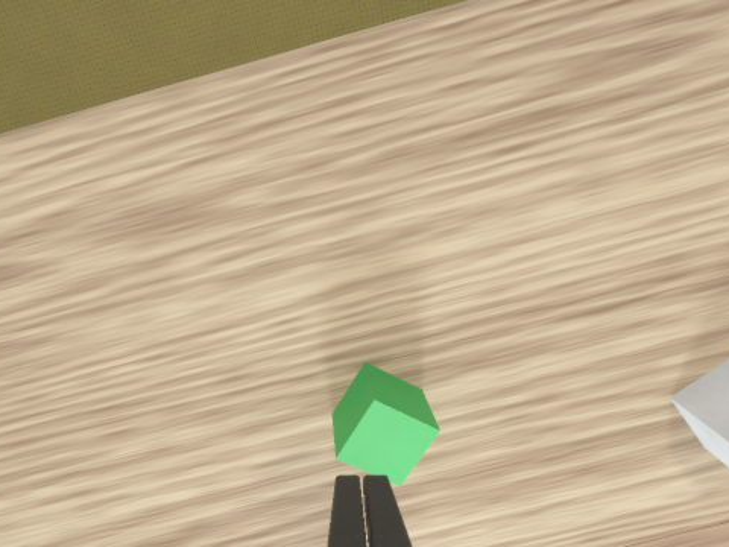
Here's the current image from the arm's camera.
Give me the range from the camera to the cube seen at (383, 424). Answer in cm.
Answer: 25.1 cm
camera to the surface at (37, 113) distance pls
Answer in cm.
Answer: 96.6 cm
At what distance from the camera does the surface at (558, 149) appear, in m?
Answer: 0.260 m
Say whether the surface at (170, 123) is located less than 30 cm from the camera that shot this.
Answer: Yes
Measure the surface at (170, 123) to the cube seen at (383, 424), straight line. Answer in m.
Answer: 0.192 m
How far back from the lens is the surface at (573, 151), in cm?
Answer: 26.1 cm
